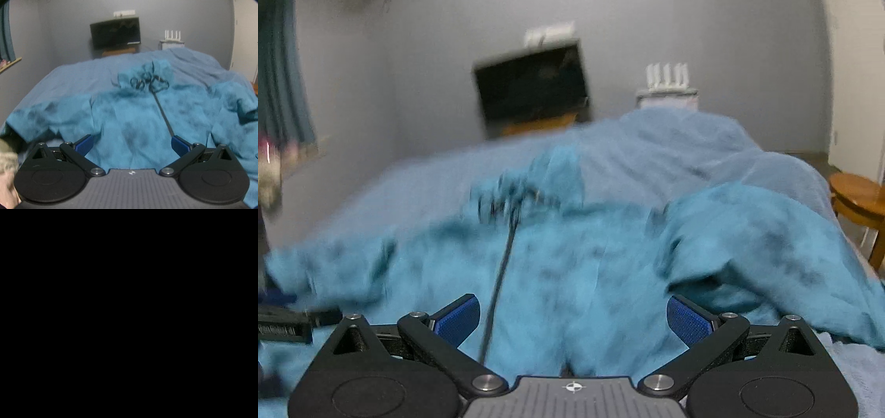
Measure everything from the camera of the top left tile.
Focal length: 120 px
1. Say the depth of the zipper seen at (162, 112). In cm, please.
The depth is 46.1cm.
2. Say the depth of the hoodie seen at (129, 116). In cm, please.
The depth is 44.8cm.
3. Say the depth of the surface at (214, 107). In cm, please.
The depth is 44.4cm.
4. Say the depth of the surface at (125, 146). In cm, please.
The depth is 33.6cm.
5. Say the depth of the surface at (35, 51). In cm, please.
The depth is 159.6cm.
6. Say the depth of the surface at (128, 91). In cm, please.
The depth is 54.2cm.
